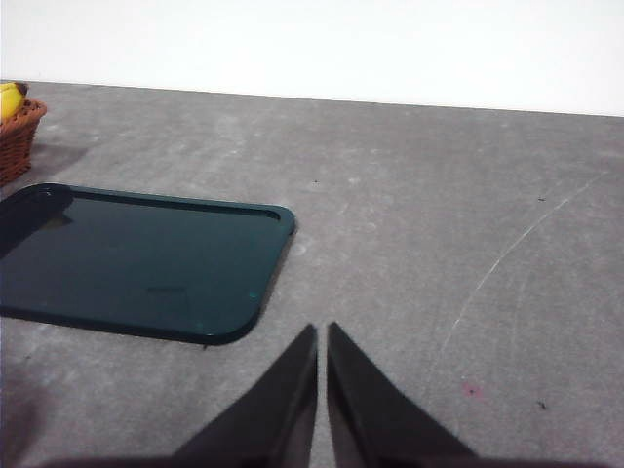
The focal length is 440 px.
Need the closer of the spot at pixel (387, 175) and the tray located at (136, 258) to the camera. tray located at (136, 258)
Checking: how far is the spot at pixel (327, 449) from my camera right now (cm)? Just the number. 22
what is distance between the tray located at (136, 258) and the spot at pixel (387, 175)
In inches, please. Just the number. 11
